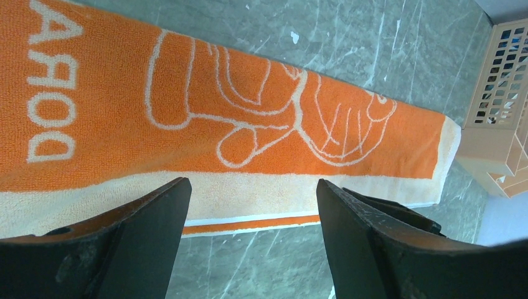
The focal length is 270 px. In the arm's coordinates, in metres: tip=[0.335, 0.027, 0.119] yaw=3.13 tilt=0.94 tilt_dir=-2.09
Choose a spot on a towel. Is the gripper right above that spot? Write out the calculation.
Towel: at (140, 106)
Where the gripper would land: (191, 159)
Error right in the picture ≈ -0.040 m
Error up in the picture ≈ 0.045 m
Picture right, in the arm's axes = (cos(yaw), sin(yaw)) = (cos(3.13), sin(3.13)) = (-1.000, 0.012)
Picture up, in the arm's axes = (-sin(yaw), cos(yaw)) = (-0.012, -1.000)
Move = error right × picture right + error up × picture up = -0.040 × (-1.000, 0.012) + 0.045 × (-0.012, -1.000) = (0.039, -0.045) m
Target = tip + move = (0.335, 0.027) + (0.039, -0.045) = (0.374, -0.018) m
Length of the move = √(0.039² + (-0.045)²) = 0.060 m
Lined up (within 0.02 m)? 0.060 ≥ 0.02, so no
